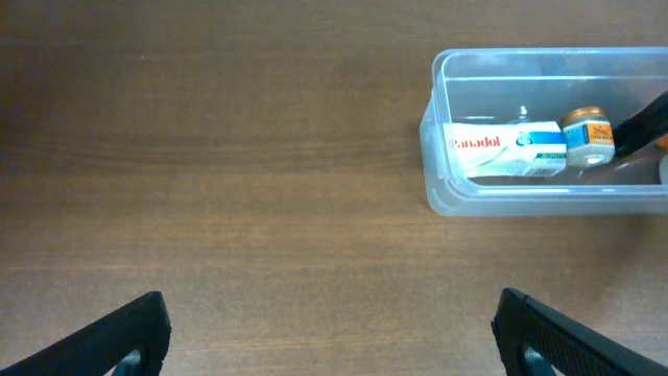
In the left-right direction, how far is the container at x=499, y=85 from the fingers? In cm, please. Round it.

16 cm to the right

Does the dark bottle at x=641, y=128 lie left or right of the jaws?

right

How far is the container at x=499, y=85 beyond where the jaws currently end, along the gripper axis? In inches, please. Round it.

11 in

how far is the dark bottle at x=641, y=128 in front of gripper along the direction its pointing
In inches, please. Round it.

10 in

